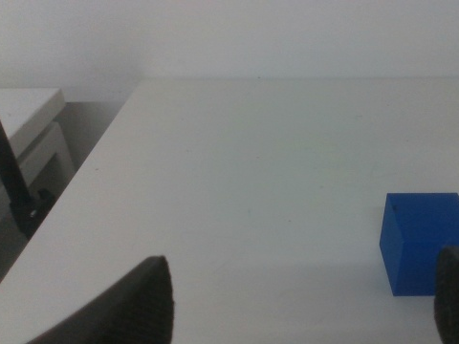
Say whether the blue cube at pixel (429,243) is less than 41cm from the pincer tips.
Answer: Yes.
